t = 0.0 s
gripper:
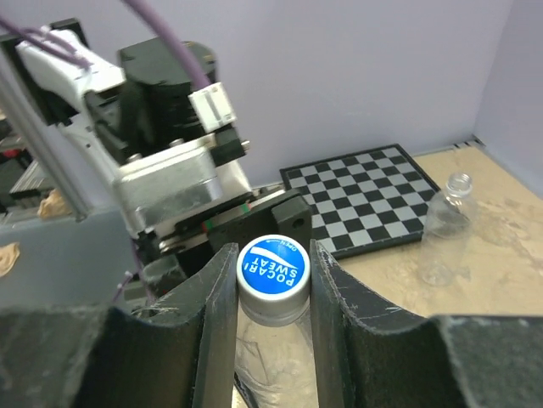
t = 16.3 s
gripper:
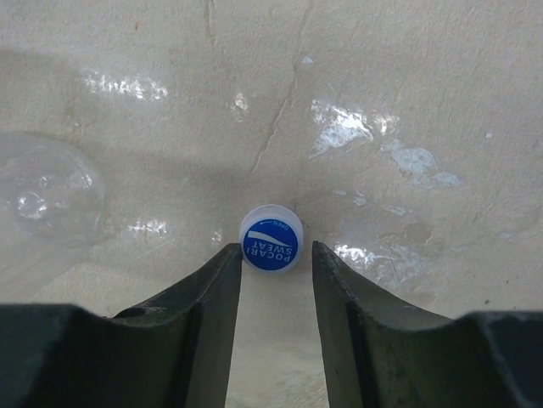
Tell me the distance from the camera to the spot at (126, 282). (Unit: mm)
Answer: 171 millimetres
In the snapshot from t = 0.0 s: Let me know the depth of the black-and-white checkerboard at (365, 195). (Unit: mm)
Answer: 721 millimetres
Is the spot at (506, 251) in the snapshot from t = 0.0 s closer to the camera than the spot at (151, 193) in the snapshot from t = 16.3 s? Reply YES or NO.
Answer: NO
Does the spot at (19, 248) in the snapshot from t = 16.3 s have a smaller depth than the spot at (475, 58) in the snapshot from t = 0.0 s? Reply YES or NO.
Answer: YES
